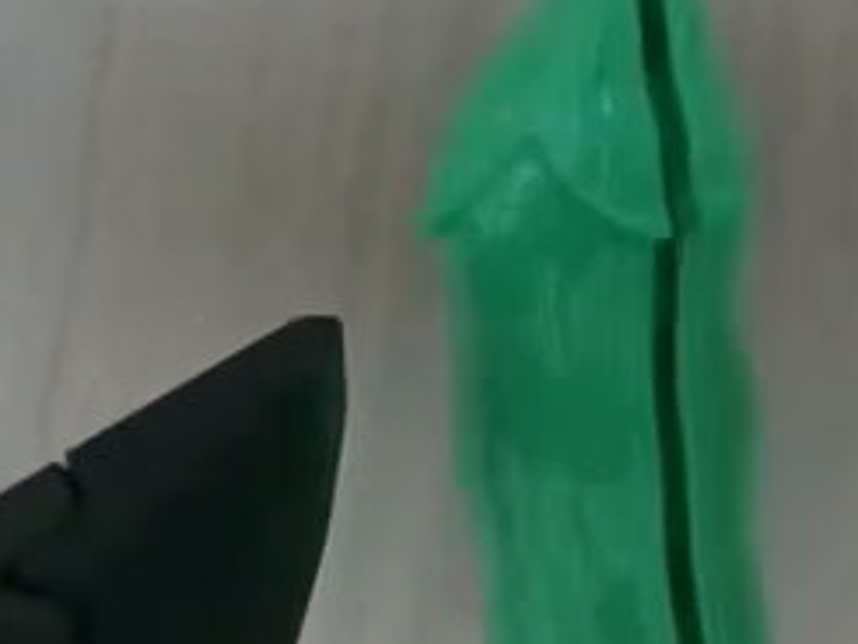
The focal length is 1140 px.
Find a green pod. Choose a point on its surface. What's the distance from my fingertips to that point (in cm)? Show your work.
Where the fingertips would meet: at (653, 377), depth ≈ 11.0 cm
Green pod: at (590, 197), depth ≈ 11.9 cm
Ahead = object depth − fingertip depth = 11.9 − 11.0 = 0.9 cm
Right of the fingertips ≈ -0.6 cm
Down from the fingertips ≈ -1.7 cm
Distance = √(ahead² + right² + down²) = √(0.9² + (-0.6)² + (-1.7)²) = 2.0 cm
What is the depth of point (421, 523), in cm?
13.6
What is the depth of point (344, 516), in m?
0.135
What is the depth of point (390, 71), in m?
0.125
